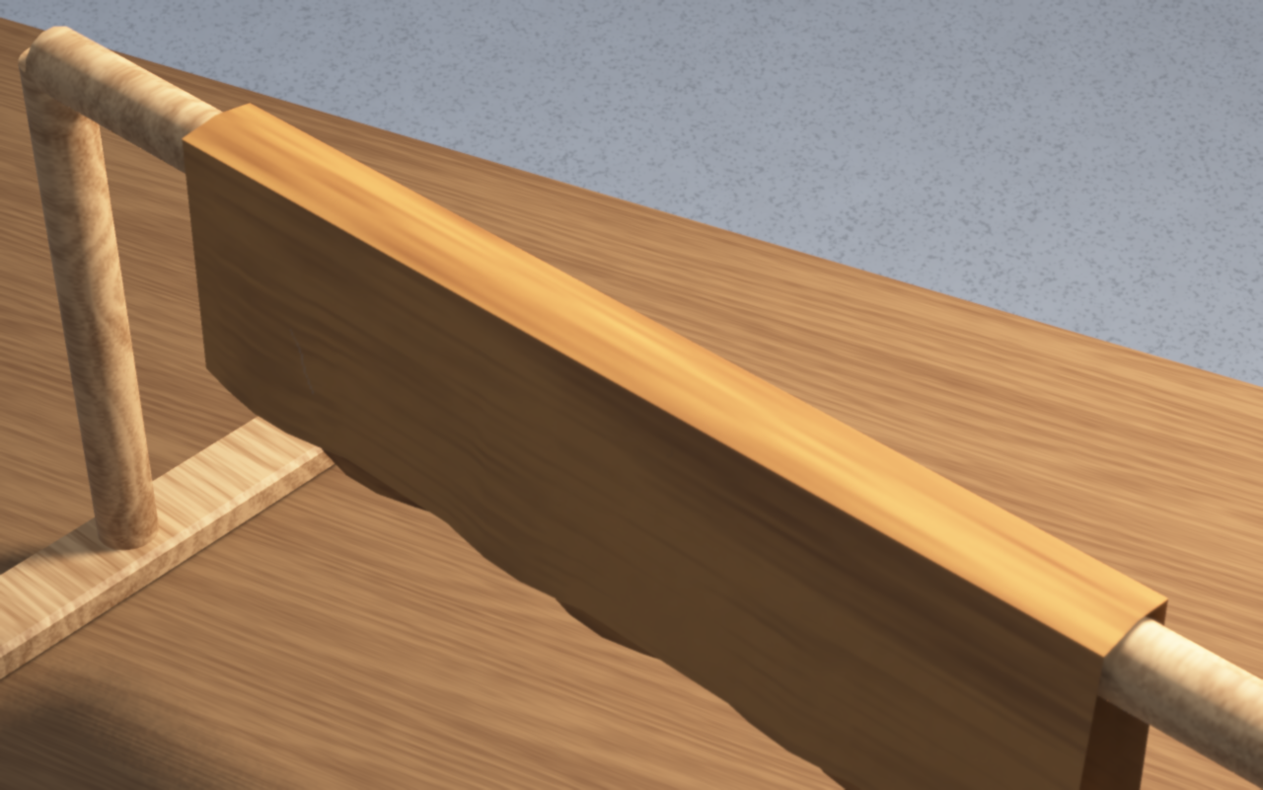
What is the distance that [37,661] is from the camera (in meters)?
0.825

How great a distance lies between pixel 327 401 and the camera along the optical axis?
70.3 cm

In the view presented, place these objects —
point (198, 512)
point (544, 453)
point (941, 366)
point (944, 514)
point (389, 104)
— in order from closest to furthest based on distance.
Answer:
point (944, 514)
point (544, 453)
point (198, 512)
point (941, 366)
point (389, 104)

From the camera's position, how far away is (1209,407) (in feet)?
3.022

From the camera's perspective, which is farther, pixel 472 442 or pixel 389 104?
pixel 389 104

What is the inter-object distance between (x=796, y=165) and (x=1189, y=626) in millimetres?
1671

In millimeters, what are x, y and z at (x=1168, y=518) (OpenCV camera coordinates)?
(175, 40, 875)

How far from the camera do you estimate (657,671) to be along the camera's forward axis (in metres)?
0.821

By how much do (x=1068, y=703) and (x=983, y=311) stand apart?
420mm

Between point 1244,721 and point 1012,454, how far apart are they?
0.371 meters

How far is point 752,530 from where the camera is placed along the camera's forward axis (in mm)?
604

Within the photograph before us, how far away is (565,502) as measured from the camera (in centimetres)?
64.8

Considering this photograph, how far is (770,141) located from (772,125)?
0.027 meters

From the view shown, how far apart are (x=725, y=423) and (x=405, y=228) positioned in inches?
4.26

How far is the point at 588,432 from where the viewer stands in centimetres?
63.0

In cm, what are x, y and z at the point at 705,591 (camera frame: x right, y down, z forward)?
(1.7, 4.6, 62.5)

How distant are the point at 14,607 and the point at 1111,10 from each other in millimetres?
2042

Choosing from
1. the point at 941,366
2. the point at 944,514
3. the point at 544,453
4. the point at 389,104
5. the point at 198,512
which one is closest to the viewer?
the point at 944,514

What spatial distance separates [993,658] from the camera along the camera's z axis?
1.861 ft

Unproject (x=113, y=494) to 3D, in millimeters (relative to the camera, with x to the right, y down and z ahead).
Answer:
(-161, 31, 833)

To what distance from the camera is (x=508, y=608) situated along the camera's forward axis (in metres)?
0.843

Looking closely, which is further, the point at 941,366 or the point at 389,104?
the point at 389,104

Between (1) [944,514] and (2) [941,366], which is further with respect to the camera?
(2) [941,366]
